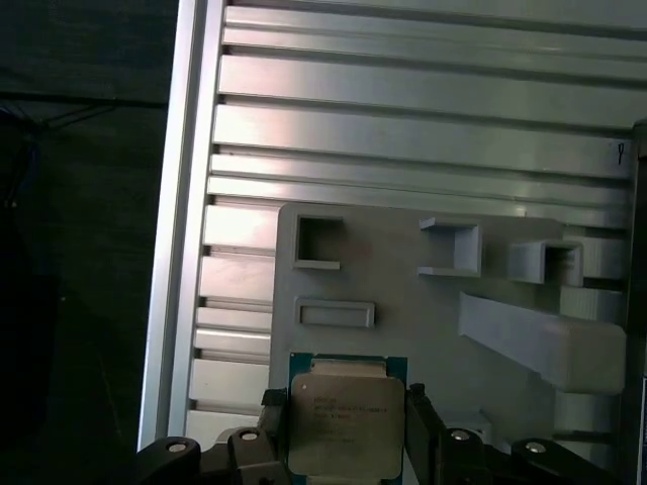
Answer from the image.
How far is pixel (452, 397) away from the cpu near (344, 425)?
Somewhere around 18.4 cm.
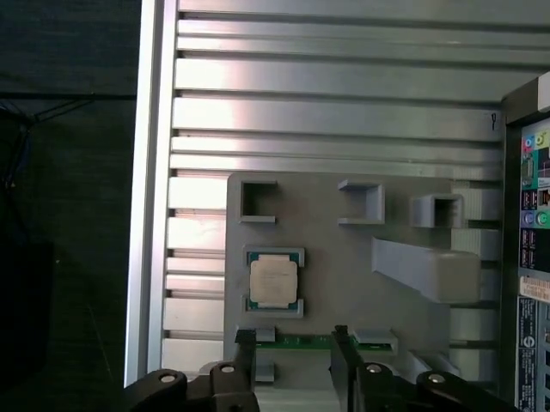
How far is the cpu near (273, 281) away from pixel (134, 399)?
Somewhere around 22.4 cm.
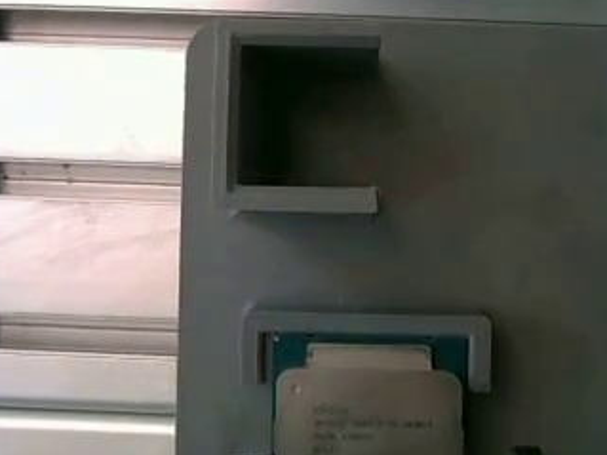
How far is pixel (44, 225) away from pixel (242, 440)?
Somewhere around 7.5 cm.
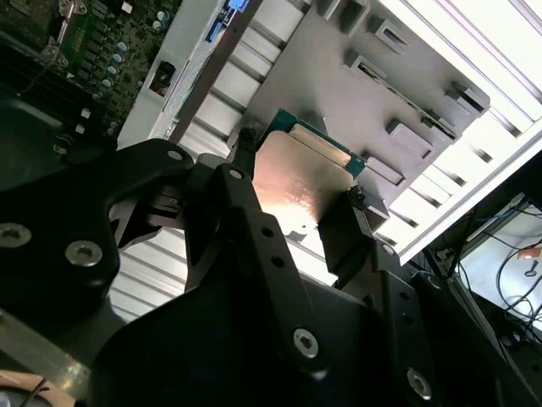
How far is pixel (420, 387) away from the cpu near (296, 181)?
Somewhere around 9.2 cm.
